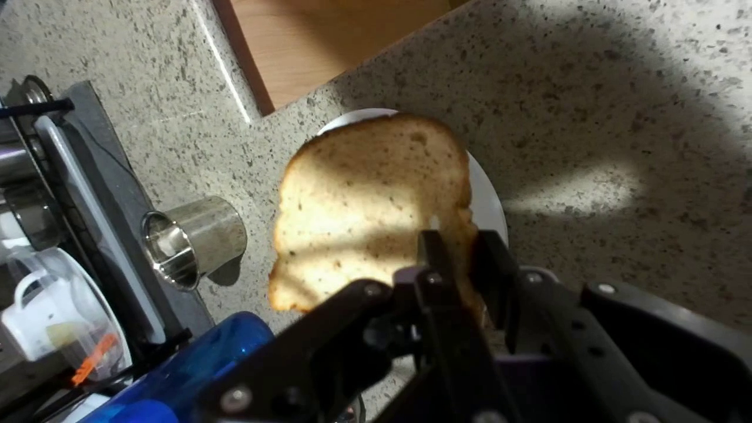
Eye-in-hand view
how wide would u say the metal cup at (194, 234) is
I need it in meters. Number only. 0.117
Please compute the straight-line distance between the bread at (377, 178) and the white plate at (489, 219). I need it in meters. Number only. 0.197
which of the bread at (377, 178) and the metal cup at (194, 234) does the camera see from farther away metal cup
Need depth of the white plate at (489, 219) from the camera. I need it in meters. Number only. 0.349
